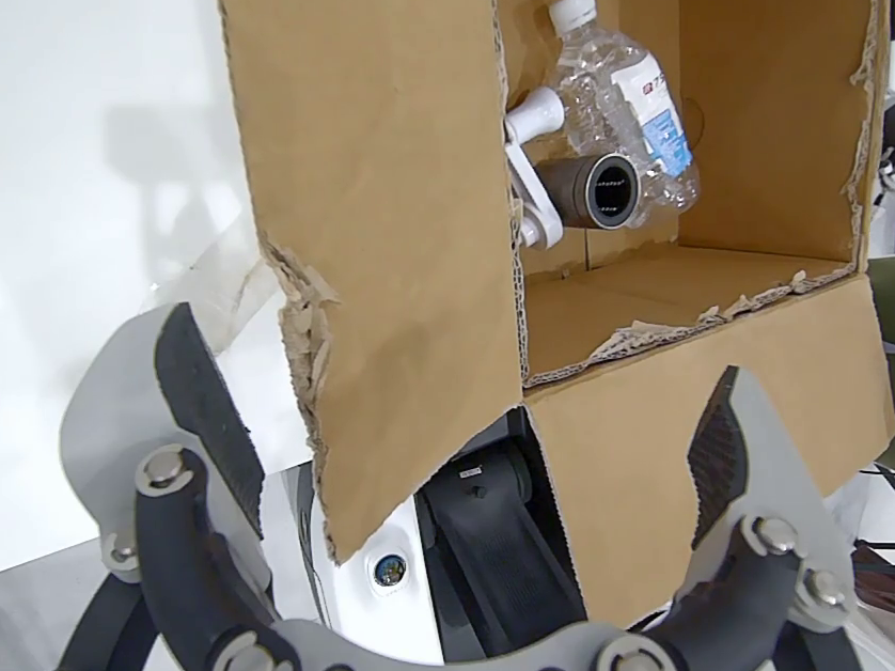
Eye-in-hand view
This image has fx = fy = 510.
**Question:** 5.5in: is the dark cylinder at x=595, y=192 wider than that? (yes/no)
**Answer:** No.

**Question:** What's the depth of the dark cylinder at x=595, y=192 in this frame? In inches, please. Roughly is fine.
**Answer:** 14in.

